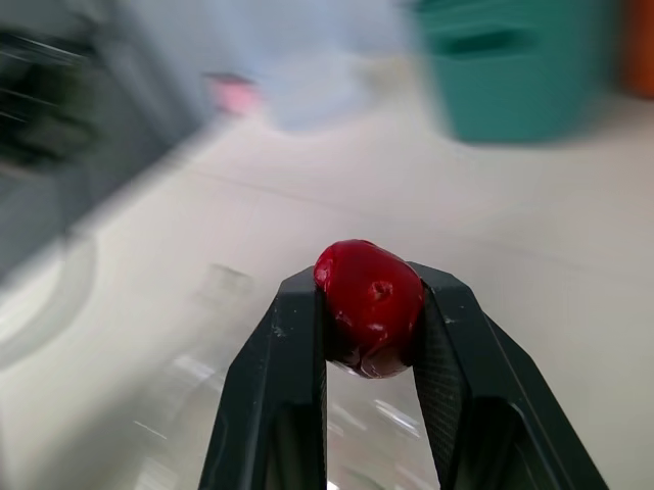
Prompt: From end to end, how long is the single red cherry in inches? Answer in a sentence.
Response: In the real world, the longest dimension of the single red cherry is about 1.1 inches.

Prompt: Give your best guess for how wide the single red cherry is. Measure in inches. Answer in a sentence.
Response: The span of the single red cherry from edge to edge is 0.7 inches.

